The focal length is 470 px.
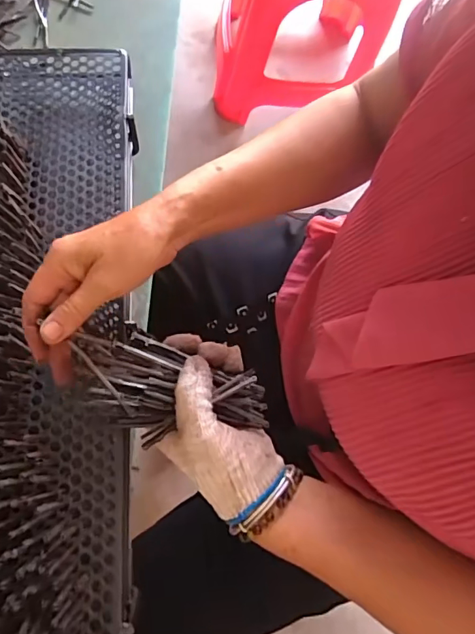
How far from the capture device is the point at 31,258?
395 millimetres

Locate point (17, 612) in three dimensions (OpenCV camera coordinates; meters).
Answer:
(-0.143, 0.185, 0.311)

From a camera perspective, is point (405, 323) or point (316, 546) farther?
point (316, 546)

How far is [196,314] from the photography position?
1.924ft

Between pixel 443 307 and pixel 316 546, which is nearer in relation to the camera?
pixel 443 307

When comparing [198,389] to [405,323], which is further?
[198,389]

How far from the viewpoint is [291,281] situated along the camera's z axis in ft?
1.656

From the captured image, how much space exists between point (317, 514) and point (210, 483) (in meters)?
0.077

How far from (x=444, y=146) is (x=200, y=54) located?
1.252 meters

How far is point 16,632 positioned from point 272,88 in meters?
1.168

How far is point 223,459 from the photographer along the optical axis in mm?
335

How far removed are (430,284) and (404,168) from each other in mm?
69

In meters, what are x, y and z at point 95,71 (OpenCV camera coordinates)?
(-0.152, -0.263, 0.456)

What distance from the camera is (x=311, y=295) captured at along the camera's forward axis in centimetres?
45.8

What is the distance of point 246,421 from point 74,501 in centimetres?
14.4

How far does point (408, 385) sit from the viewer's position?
0.297m

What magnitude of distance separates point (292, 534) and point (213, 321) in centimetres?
26.0

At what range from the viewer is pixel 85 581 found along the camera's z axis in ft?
1.166

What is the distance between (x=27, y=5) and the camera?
544 mm

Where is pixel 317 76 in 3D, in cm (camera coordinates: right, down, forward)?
(23.8, -74.7, 140.2)

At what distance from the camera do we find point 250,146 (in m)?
0.364
